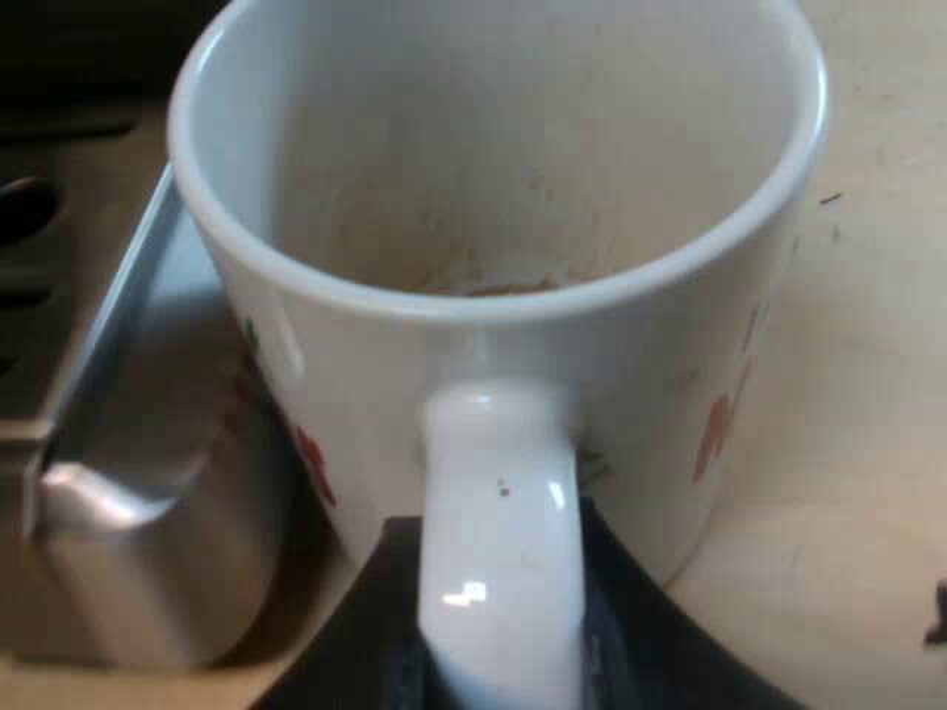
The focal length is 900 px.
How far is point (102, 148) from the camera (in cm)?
19.1
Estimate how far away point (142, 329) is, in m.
0.159
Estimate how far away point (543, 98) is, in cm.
15.9
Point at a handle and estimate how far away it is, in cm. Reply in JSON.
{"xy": [496, 503], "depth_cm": 9.3}
